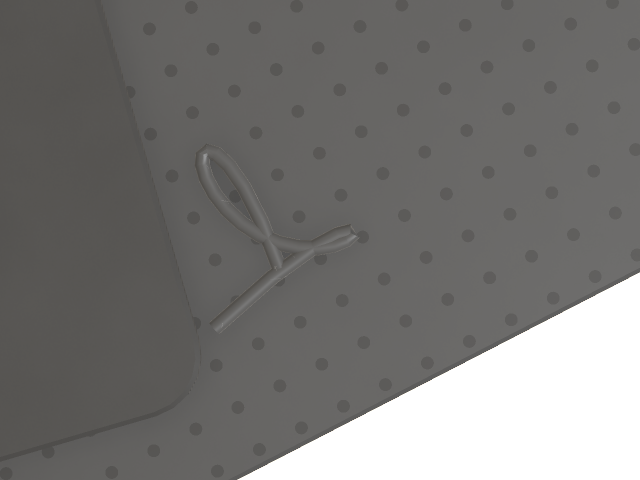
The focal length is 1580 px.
Q: distance between the spot at <33, 277> and the spot at <199, 413>? Use centimeters. 8.9 centimeters.
What is the distance between the camera and the spot at <607, 461>? Use centimeters. 148.5 centimeters.
If I'm looking through this camera, how far away is the spot at <319, 204>? Use centimeters. 66.1 centimeters.
What's the camera depth reading for the spot at <287, 355>? Use centimeters. 66.0 centimeters.
Please determine how far apart the spot at <607, 461> and the spot at <630, 45> are. Use centimeters. 88.3 centimeters.
